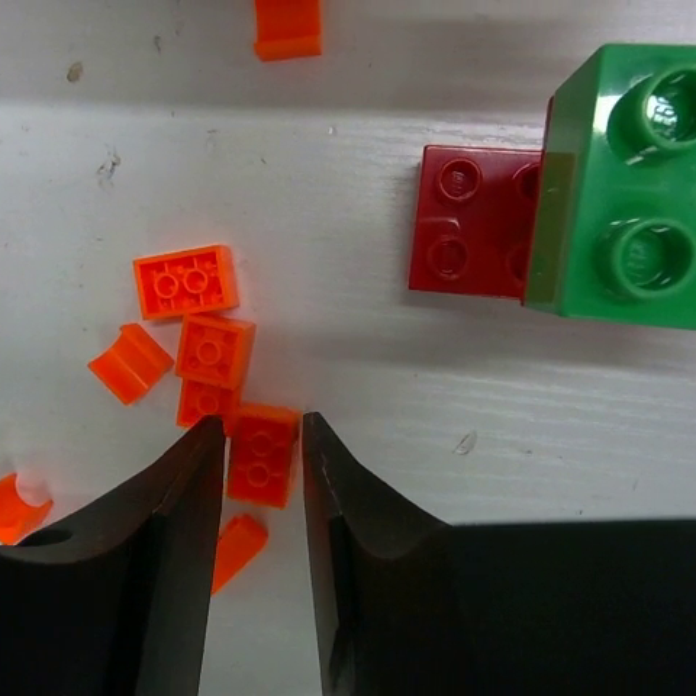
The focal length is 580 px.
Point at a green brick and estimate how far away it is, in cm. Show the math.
Location: (638, 225)
Opposite edges: (634, 322), (639, 45)
Size in the image = sqrt((639 - 634)**2 + (322 - 45)**2) = 277 px
Real size ~ 3.1 cm
Distance = focal length * real size / size in the image = 580 * 3.1 / 277 = 6.5 cm
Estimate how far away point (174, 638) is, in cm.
8.5
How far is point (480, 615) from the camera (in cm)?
3.1
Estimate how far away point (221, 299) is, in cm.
14.9
